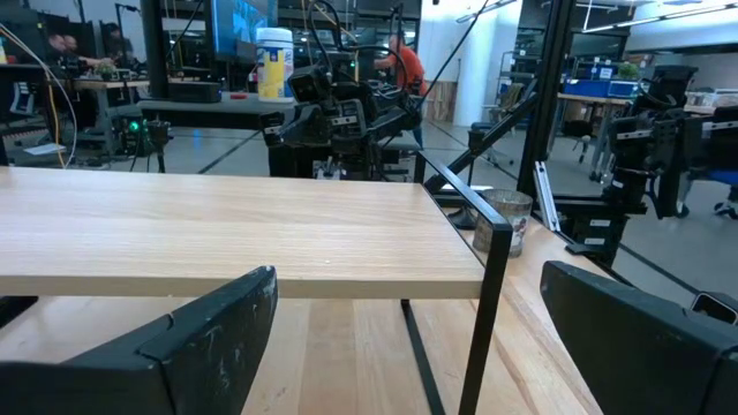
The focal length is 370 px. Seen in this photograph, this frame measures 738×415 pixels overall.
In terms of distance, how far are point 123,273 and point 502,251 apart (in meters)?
0.19

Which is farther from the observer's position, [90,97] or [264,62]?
[90,97]

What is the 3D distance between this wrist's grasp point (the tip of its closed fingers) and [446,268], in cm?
10.9

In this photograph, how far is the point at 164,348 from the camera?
0.202 ft

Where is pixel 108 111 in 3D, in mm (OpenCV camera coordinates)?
(-2932, -1119, 4117)

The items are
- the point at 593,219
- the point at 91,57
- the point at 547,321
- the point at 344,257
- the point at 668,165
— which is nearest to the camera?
the point at 344,257

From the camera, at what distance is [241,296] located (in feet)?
0.28

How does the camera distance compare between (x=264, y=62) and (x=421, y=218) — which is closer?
(x=421, y=218)

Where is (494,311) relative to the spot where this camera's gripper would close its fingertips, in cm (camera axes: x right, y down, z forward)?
(5.7, 3.6, 9.6)

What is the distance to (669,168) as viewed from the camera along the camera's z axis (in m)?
0.71

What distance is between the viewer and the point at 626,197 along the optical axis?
81.4 centimetres

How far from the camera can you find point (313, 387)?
12.14 inches

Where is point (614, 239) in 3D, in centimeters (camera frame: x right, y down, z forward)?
(54.2, 6.2, 82.9)

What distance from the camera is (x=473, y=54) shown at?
428.1 centimetres

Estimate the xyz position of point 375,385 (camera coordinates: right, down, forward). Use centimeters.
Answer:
(0.3, 14.8, 31.6)

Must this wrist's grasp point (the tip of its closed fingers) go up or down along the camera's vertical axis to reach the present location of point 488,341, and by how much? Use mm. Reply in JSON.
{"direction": "down", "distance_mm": 55}

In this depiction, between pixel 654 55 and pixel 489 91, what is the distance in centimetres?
163.6

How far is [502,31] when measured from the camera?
4.09 metres

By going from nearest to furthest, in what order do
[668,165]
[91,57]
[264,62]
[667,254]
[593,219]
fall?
[668,165] < [593,219] < [264,62] < [667,254] < [91,57]

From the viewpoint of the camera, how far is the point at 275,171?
1118 mm

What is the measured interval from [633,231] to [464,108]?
222.7 centimetres

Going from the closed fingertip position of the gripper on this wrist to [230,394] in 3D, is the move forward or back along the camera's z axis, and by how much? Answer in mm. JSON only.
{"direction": "back", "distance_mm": 29}

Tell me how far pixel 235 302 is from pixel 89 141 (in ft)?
16.34

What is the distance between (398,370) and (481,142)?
53.5 centimetres

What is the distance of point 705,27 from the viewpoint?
3384 mm

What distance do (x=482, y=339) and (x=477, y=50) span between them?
4606 millimetres

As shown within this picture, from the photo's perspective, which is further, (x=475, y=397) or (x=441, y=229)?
(x=441, y=229)
